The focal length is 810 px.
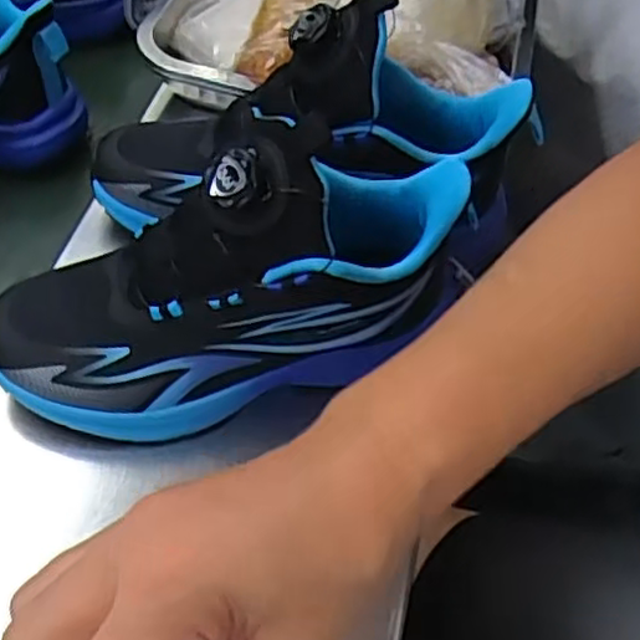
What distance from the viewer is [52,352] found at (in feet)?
1.25

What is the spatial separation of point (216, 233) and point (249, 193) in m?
0.03

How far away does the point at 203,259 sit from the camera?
37.2 centimetres

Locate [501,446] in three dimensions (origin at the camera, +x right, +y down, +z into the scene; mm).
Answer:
(56, 39, 264)

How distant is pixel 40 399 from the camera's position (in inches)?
15.23

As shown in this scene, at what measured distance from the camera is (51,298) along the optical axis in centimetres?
38.7

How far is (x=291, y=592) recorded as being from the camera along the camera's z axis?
218 millimetres

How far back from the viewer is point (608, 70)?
85.5cm

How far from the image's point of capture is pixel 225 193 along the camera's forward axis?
13.54 inches

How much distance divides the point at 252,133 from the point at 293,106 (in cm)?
7.5

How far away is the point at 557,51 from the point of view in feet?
2.84

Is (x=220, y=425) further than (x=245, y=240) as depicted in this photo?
Yes

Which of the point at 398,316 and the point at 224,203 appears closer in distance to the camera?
the point at 224,203

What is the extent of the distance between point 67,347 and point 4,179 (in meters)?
0.20

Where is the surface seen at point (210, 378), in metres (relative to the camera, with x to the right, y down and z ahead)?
(-0.054, 0.028, 0.396)

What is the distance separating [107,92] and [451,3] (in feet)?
0.95

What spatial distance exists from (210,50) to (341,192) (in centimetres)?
19.6

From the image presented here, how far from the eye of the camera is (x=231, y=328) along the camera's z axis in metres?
0.38

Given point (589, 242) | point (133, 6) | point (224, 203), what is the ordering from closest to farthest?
point (589, 242), point (224, 203), point (133, 6)

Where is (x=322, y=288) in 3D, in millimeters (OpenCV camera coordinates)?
(0, -14, 368)

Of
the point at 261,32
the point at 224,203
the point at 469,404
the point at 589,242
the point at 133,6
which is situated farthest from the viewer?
the point at 133,6

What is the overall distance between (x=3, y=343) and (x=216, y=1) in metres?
0.31

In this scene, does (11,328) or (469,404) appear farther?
(11,328)
